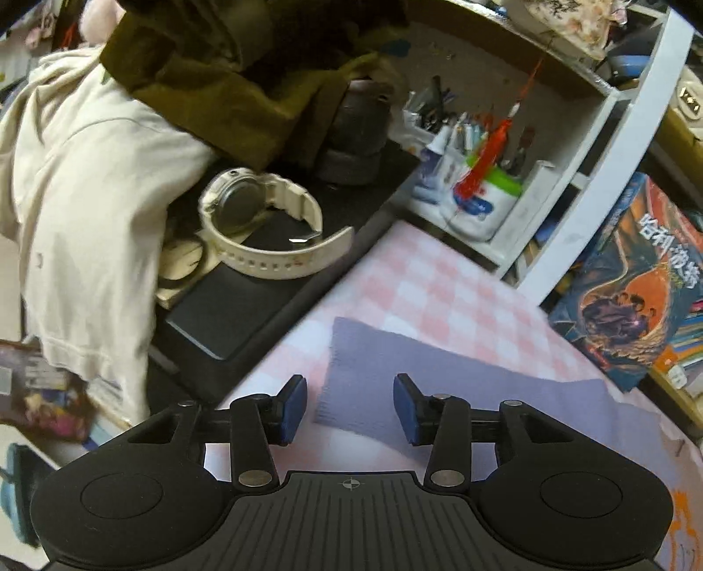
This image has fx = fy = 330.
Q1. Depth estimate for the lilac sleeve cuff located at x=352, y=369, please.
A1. 189 mm.

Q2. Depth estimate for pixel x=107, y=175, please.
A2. 139 mm.

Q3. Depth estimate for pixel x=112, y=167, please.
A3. 140 mm.

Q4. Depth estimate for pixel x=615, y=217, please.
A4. 280 mm.

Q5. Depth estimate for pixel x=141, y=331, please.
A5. 145 mm.

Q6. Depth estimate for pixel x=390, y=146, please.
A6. 355 mm.

